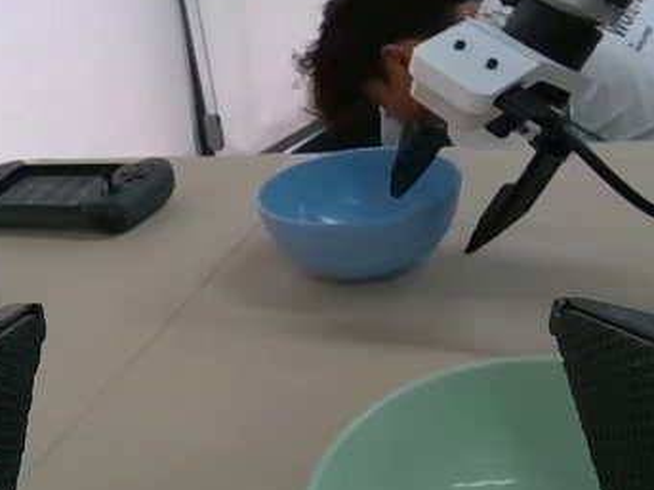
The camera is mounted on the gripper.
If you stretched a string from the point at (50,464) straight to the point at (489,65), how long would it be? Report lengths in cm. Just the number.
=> 28.5
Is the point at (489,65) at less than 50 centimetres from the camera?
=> Yep.
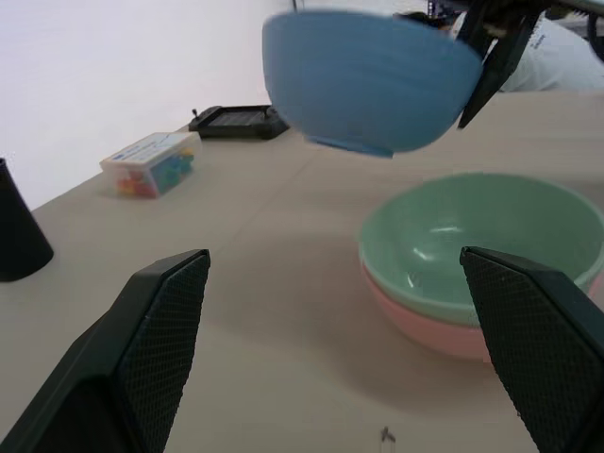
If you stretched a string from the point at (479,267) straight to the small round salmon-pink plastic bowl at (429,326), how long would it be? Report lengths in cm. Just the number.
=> 11.0
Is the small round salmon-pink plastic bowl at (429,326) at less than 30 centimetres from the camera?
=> Yep.
